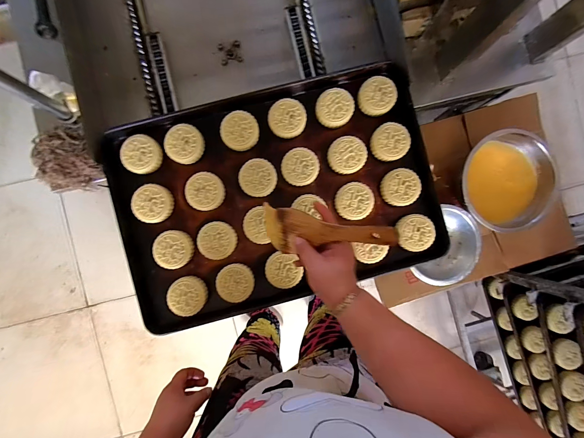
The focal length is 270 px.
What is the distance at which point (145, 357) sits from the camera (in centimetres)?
119.9

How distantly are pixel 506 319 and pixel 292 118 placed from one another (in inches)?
35.38

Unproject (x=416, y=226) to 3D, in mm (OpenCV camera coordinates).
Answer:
(239, 14, 512)

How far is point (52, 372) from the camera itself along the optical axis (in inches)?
46.13

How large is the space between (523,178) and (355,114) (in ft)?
1.496

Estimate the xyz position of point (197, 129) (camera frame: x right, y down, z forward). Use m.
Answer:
(-0.183, -0.174, 0.519)

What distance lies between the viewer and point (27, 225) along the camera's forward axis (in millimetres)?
1154

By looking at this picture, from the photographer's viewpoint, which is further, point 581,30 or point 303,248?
point 581,30

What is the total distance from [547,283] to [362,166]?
23.04 inches

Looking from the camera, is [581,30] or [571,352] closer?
[581,30]

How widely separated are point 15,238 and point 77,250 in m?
0.267

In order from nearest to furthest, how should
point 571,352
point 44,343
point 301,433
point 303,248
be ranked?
point 301,433 → point 303,248 → point 571,352 → point 44,343

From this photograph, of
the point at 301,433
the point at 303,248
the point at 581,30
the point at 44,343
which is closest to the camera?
the point at 301,433

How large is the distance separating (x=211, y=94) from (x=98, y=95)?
22.4cm

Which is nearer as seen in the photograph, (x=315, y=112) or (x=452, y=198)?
(x=315, y=112)

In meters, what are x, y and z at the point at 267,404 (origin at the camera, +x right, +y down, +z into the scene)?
(-0.029, 0.218, 0.315)

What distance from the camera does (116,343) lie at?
1181mm

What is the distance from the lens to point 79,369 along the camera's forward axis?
1.178m

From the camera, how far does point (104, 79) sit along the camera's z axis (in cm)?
54.9

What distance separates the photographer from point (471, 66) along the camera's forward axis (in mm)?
604

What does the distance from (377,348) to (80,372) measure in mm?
1428

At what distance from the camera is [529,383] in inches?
32.44

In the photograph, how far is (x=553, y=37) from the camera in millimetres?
537
